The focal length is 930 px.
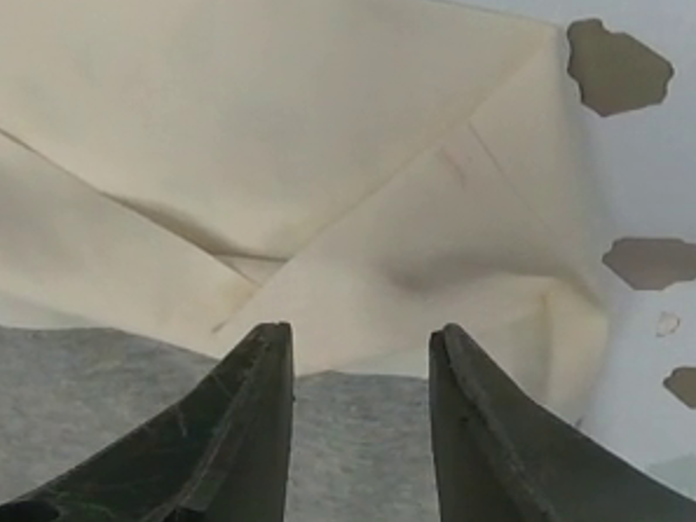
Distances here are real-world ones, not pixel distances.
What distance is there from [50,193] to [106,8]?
0.044m

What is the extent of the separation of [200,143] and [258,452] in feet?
0.298

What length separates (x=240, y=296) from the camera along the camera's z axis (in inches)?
7.66

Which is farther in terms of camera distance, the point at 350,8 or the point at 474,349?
the point at 350,8

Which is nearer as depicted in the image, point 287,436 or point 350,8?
point 287,436

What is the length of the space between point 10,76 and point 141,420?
0.087 meters

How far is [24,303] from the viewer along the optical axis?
198 millimetres

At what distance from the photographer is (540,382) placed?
0.593 feet

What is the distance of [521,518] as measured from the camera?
7.4 centimetres

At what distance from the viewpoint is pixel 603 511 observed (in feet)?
0.251

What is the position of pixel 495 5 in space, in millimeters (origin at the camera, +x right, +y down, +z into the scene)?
(25, -43, 153)

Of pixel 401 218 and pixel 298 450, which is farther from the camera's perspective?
pixel 298 450

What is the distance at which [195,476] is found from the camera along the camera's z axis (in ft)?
0.281

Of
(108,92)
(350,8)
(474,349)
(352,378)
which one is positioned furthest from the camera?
(352,378)

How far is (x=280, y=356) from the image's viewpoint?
0.130 m

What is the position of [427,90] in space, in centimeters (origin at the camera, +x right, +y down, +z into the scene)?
(1.4, -3.1, 16.4)

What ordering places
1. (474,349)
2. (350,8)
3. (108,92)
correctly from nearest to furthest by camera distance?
(474,349), (350,8), (108,92)

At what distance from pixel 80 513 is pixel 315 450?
145mm

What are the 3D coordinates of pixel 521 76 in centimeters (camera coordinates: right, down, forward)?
(3.0, -3.2, 15.8)

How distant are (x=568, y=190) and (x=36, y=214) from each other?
0.108m

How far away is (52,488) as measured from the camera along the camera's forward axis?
3.32 inches

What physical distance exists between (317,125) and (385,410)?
0.225 feet

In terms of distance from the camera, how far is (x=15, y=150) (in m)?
0.192
